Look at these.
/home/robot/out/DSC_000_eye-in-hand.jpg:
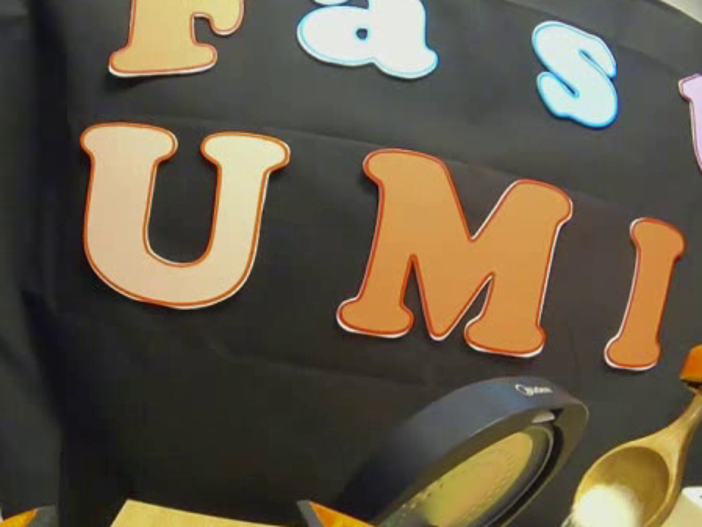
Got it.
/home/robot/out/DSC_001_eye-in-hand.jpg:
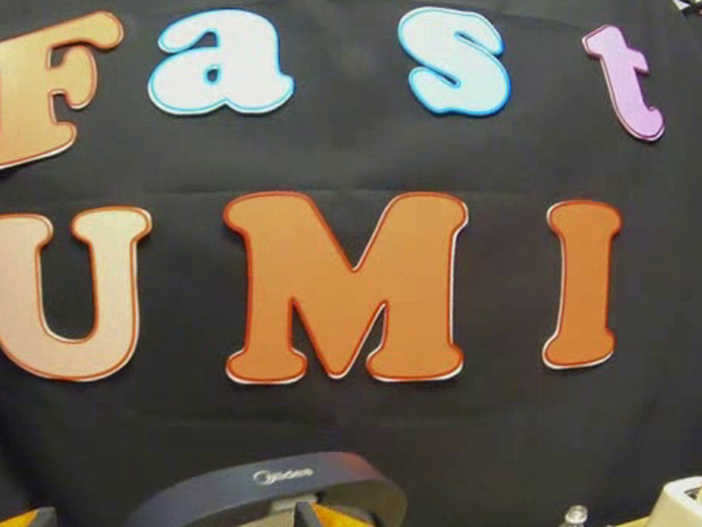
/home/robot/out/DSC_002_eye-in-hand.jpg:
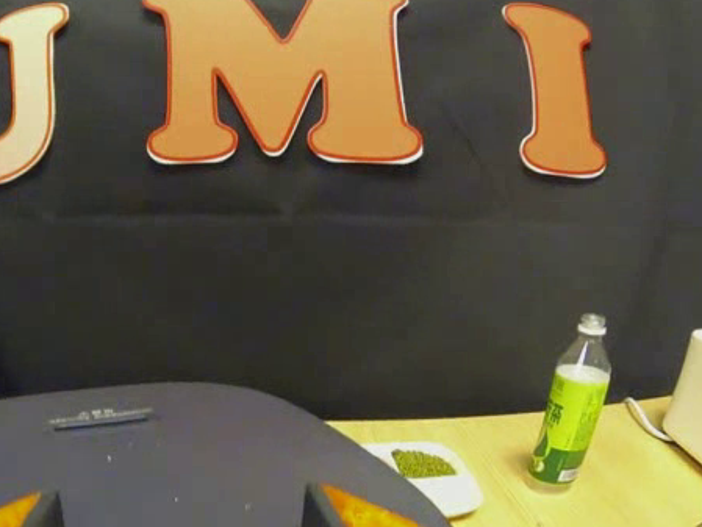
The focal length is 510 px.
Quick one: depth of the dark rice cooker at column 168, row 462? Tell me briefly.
Somewhere near 18.4 cm.
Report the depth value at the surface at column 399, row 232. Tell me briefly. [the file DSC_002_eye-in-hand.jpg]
Around 68.2 cm.
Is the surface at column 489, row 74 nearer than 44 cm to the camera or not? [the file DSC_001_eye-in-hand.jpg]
No
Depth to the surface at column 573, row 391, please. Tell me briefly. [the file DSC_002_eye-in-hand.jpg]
Roughly 48.0 cm from the viewpoint.
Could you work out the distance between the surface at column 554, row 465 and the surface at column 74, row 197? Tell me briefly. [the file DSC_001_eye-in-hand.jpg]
Around 99.5 cm, point to point.
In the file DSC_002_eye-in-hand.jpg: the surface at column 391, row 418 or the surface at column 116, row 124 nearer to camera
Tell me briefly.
It's the surface at column 116, row 124.
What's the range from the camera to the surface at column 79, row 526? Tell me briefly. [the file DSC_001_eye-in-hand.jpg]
About 76.0 cm.
